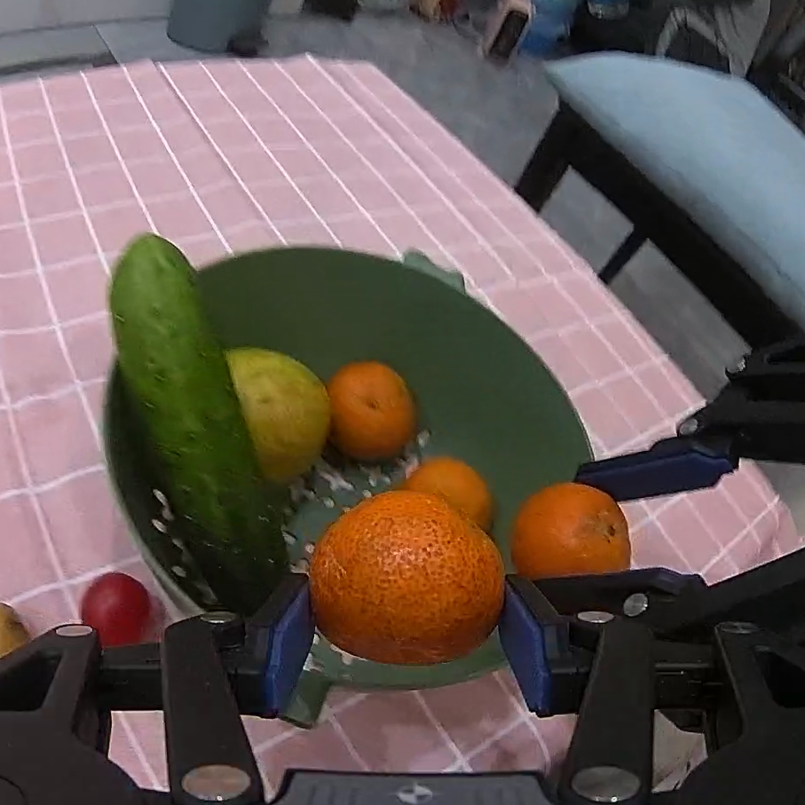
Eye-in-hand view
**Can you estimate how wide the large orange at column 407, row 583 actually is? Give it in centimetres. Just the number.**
4.4

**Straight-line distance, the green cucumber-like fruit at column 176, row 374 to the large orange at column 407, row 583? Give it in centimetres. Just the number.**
11.5

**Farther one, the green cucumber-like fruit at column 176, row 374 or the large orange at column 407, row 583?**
green cucumber-like fruit

